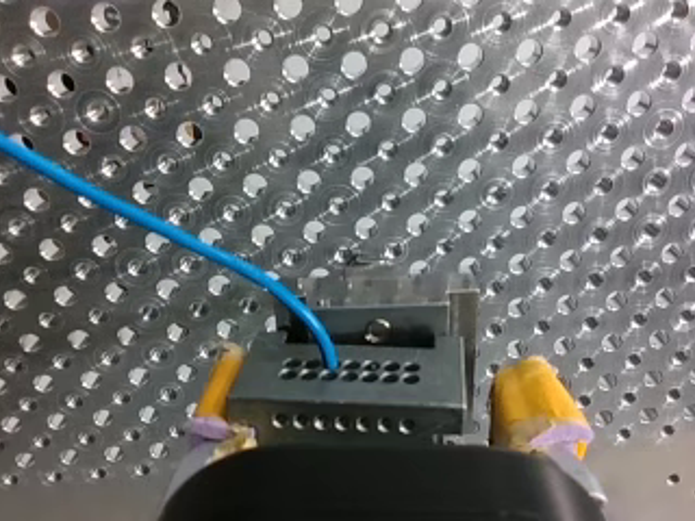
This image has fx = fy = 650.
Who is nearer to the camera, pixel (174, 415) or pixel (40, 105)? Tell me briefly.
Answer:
Pixel (40, 105) is closer to the camera.
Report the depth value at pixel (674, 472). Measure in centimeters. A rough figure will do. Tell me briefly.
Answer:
Roughly 31 cm.
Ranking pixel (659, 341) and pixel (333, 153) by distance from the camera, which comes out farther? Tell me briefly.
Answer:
Pixel (659, 341) lies farther out.
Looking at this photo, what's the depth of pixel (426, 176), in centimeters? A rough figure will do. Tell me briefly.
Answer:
Estimated at 24 cm.
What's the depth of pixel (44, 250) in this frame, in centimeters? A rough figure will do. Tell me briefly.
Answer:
I'd estimate 26 cm.
